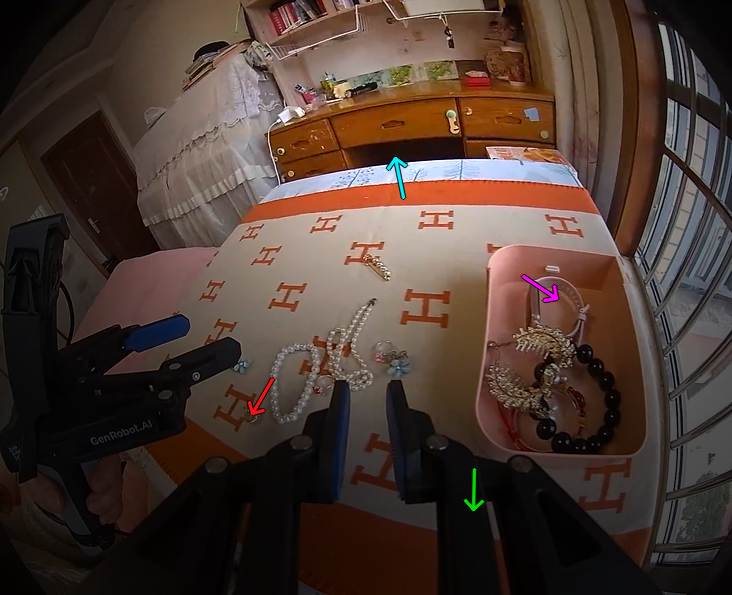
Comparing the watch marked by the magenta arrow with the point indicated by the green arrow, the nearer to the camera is the point indicated by the green arrow.
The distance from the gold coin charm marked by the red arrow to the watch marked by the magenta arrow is 31.5 centimetres.
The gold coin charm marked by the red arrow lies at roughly 24.6 centimetres from the camera.
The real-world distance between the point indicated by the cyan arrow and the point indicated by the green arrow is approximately 117.9 centimetres.
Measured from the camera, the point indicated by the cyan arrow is 100.6 centimetres away.
